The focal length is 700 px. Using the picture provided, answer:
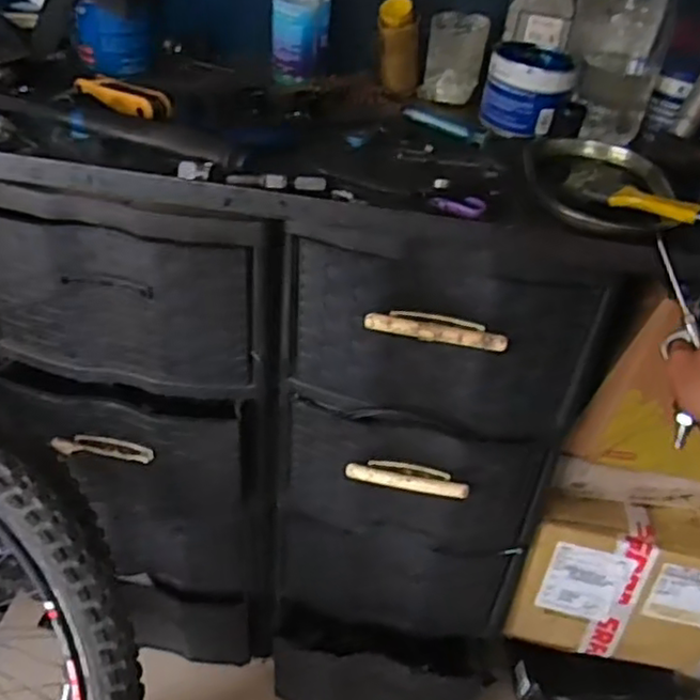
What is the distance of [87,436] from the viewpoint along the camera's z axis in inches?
32.74

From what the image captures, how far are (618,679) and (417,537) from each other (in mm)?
494

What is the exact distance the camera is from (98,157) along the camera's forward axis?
0.693m

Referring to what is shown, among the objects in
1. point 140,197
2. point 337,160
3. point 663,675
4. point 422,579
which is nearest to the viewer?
point 140,197

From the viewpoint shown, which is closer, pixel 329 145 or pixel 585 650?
pixel 329 145

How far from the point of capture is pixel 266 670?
115.2cm

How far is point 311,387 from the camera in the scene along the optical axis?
80.0cm

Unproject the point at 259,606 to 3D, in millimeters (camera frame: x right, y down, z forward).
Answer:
(-137, 386, 1072)

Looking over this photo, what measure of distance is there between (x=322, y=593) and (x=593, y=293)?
0.589 m

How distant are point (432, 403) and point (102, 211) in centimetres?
39.7

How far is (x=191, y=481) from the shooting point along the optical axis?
874 mm

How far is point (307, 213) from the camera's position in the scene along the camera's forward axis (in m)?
0.631

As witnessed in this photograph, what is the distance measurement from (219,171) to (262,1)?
14.87 inches

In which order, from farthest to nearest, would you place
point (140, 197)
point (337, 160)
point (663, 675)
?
point (663, 675), point (337, 160), point (140, 197)

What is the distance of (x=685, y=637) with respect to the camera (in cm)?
107.3

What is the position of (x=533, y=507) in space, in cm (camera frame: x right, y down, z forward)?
(22.8, 19.5, 87.0)

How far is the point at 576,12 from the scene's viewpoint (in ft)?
2.803

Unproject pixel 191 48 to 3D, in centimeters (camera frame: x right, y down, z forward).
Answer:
(-21.1, -40.3, 93.5)

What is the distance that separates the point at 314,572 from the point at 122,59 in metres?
0.714

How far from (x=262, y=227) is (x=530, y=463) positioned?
41.6 cm

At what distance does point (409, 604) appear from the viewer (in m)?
0.984

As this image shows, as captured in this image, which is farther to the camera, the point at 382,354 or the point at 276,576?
the point at 276,576

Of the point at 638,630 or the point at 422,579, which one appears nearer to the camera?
the point at 422,579
